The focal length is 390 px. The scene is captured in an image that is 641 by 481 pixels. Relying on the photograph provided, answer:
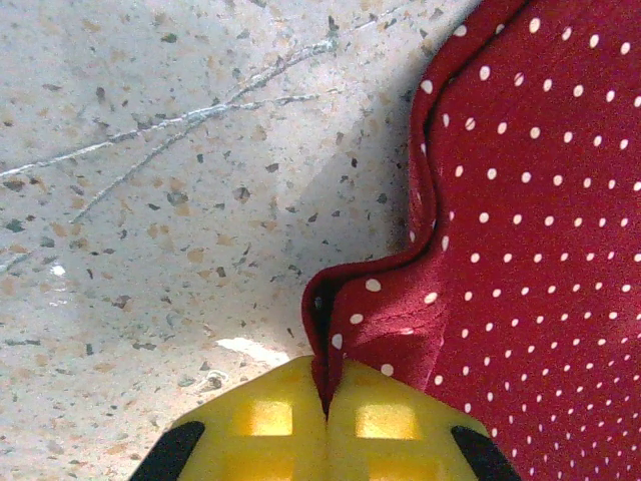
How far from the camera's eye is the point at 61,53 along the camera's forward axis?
6.8 cm

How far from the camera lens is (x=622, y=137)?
11.8 centimetres

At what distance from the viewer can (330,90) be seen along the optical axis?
0.087 metres

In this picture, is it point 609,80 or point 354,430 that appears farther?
point 609,80

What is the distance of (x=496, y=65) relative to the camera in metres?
0.093

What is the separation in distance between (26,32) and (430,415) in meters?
0.094

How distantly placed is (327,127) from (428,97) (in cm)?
2.5

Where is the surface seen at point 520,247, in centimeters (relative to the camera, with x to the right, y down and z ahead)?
(6.2, 0.2, 12.0)

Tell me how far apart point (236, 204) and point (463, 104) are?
0.196 feet

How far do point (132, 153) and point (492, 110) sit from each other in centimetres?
8.6

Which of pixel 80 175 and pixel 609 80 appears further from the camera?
pixel 609 80

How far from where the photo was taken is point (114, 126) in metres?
0.075

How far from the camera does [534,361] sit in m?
0.143

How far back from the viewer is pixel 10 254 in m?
0.077

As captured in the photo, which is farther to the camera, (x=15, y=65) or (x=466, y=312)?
(x=466, y=312)

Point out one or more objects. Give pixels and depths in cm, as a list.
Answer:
- red skirt [521, 252]: 12.1 cm

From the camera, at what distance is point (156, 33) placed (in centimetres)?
7.2

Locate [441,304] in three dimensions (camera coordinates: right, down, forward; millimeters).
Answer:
(35, 18, 111)
